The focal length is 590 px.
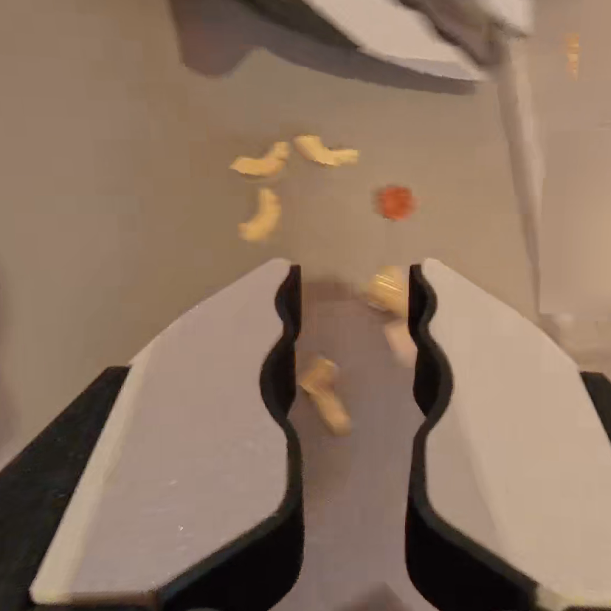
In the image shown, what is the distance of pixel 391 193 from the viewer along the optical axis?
0.27 meters

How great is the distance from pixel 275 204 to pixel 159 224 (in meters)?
0.06

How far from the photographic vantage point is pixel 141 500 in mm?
74

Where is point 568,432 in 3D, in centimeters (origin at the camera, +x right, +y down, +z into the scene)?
(3.7, 1.8, 8.0)

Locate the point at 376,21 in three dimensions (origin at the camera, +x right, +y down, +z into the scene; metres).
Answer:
(0.031, -0.117, 0.242)

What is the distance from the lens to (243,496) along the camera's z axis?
74 millimetres

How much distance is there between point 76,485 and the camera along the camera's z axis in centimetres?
7.7

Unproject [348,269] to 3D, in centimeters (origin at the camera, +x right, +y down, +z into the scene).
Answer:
(2.1, -1.7, 27.0)

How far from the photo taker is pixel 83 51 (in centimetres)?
30.4

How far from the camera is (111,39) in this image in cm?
30.4

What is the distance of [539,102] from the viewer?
0.881 ft

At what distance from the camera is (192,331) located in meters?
0.10

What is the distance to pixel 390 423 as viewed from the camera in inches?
10.05
